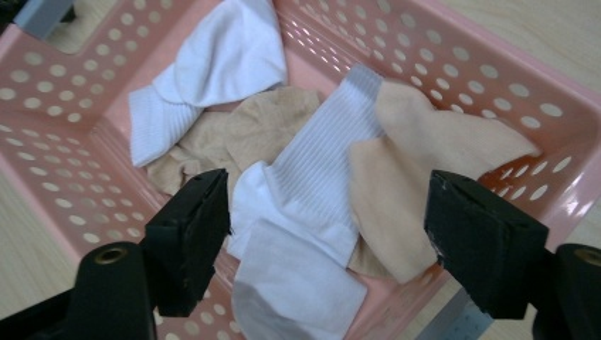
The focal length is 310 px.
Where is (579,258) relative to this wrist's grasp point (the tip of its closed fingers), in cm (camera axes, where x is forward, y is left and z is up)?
(-5.2, -4.6, -1.1)

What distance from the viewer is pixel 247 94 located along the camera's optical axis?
228 millimetres

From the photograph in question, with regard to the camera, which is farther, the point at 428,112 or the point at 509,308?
the point at 428,112

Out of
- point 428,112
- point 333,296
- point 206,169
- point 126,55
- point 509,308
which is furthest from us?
point 126,55

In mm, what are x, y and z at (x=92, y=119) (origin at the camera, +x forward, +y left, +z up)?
(261, 177, 43)

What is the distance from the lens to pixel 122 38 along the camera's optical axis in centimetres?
23.7

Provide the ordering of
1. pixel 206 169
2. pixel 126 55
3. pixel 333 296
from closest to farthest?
pixel 333 296, pixel 206 169, pixel 126 55

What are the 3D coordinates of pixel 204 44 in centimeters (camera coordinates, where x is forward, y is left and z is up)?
(22.4, 7.0, 9.1)

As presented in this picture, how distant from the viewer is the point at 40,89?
21.8 centimetres

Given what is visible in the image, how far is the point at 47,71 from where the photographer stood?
21.4 centimetres

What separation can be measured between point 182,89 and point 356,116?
0.416 ft

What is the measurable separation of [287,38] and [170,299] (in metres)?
0.213

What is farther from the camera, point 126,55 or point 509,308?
point 126,55

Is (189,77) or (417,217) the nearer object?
(417,217)

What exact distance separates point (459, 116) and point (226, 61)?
0.164m

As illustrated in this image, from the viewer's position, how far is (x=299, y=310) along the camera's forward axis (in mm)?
199

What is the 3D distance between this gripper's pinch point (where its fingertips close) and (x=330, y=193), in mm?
86

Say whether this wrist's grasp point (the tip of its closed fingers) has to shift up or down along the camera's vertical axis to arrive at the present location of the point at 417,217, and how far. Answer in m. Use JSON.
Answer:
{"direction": "down", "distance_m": 0.020}

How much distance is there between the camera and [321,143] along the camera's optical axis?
200mm

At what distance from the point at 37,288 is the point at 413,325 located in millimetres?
303

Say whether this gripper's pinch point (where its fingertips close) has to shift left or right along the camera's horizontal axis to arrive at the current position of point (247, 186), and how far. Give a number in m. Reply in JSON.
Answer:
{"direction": "left", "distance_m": 0.043}

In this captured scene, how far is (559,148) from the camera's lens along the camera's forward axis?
0.137 meters

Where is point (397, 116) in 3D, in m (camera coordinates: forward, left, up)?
(0.174, -0.055, 0.030)

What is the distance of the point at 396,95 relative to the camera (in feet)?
0.581

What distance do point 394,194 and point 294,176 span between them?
0.202 ft

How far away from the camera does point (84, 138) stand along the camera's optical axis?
0.850ft

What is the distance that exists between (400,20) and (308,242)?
0.455 ft
